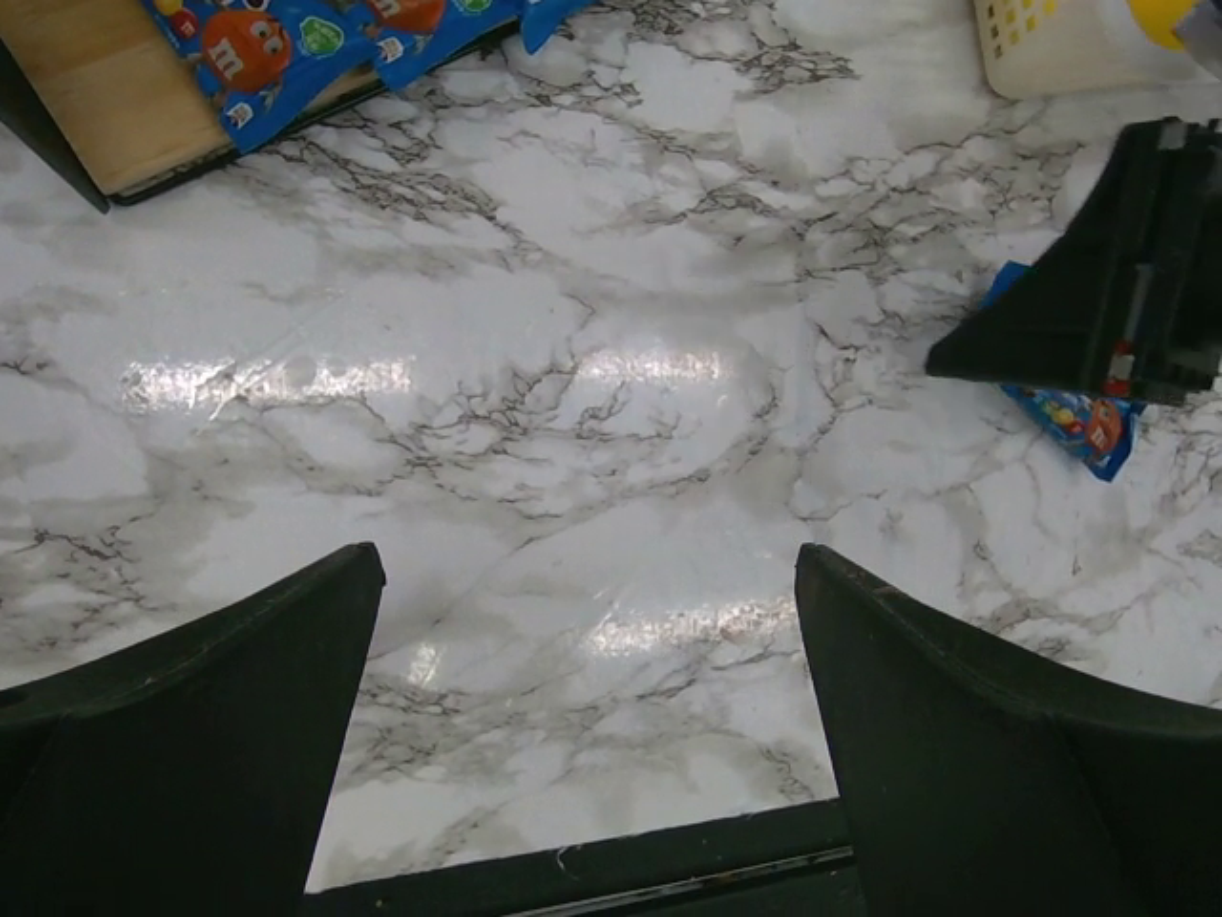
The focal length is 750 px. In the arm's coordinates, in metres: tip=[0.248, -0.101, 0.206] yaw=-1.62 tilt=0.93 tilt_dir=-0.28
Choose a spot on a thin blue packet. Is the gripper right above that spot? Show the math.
Thin blue packet: pixel (1093, 428)
Going straight down, the gripper lands at: (477, 518)
Error right in the picture ≈ 0.329 m
Error up in the picture ≈ 0.043 m
Picture right, in the arm's axes = (cos(yaw), sin(yaw)) = (cos(-1.62), sin(-1.62)) = (-0.049, -0.999)
Picture up, in the arm's axes = (-sin(yaw), cos(yaw)) = (0.999, -0.049)
Move = error right × picture right + error up × picture up = 0.329 × (-0.049, -0.999) + 0.043 × (0.999, -0.049) = (0.027, -0.331) m
Goal = tip + move = (0.248, -0.101) + (0.027, -0.331) = (0.275, -0.432) m
Length of the move = √(0.027² + (-0.331)²) = 0.332 m
Lined up (within 0.02 m)? 0.332 ≥ 0.02, so no
